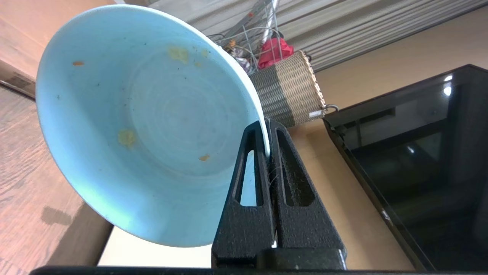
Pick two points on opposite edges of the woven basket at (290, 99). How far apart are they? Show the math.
Actual size ≈ 27.1 cm
Edge pixels: (276, 62), (300, 123)
Size in the image = √((300 − 276)² + (123 − 62)²) = 66 px
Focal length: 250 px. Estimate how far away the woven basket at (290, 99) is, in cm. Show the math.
Depth = focal length × actual size / size in the image = 250 × 27.1 / 66 = 102.7 cm
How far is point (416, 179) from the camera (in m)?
0.769
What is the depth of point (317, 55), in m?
1.741
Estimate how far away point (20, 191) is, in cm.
49.3
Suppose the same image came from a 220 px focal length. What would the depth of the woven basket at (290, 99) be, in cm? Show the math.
Depth = focal length × actual size / size in the image = 220 × 27.1 / 66 = 90.3 cm
